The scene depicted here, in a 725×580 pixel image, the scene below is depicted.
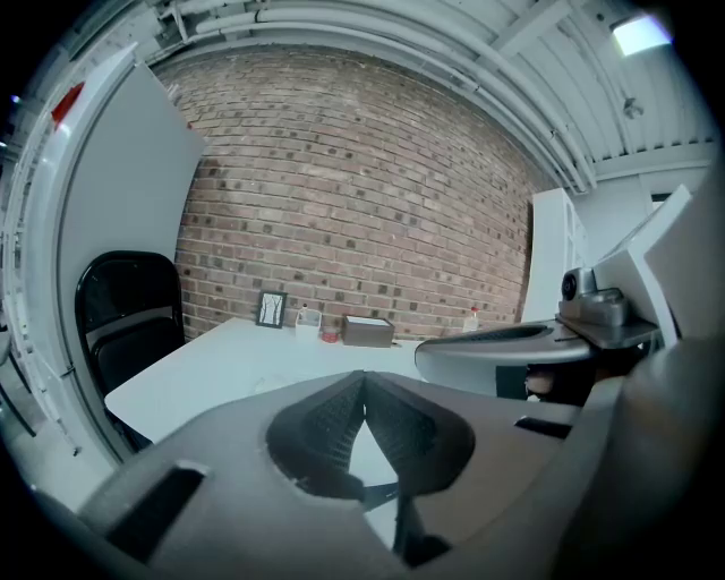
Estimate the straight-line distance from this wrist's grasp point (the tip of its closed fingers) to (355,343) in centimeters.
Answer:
57.0

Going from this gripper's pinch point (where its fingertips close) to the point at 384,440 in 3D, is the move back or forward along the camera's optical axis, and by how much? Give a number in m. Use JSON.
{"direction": "back", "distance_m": 0.033}

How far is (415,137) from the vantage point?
2.420ft

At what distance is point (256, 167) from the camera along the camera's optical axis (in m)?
0.599

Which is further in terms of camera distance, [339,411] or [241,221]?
[241,221]

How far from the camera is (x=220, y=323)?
0.639 metres

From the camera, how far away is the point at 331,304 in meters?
0.747

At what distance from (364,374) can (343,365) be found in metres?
0.443

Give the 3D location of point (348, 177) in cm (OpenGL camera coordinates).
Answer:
(-6.6, 49.9, -69.4)

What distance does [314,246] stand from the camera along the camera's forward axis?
0.702 meters

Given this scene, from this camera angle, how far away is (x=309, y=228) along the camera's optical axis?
2.256 ft

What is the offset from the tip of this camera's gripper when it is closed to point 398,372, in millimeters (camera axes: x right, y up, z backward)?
(104, -217, -397)

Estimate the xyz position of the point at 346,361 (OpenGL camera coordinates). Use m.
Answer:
(-0.055, -0.241, -0.523)

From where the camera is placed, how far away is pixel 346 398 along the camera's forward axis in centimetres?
7.8

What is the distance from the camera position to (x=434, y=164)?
30.68 inches

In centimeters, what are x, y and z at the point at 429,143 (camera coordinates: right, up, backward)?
(37.7, 81.5, -75.9)

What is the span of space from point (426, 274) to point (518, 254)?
87.4 centimetres

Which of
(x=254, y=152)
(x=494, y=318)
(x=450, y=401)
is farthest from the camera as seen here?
(x=494, y=318)

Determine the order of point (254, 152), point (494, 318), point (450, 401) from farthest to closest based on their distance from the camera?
point (494, 318) > point (254, 152) > point (450, 401)

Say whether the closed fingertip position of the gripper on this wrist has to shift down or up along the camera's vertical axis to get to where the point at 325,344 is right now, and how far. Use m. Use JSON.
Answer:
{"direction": "down", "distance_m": 0.164}

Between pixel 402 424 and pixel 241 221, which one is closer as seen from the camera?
pixel 402 424

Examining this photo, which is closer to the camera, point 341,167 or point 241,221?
point 241,221

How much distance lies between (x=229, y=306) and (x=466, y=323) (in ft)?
3.642

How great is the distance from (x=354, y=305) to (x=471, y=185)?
39.34 inches

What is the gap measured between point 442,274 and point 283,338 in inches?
31.70

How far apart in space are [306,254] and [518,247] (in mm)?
1437

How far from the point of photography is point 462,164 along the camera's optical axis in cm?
82.0
